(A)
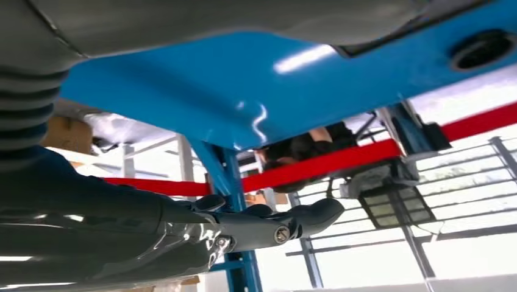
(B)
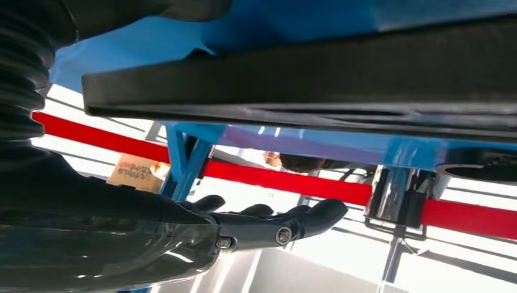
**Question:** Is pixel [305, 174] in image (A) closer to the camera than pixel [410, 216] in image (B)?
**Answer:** no

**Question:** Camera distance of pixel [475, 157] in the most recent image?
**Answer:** 26.3 centimeters

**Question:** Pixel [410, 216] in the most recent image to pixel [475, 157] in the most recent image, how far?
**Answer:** 26.9 centimeters

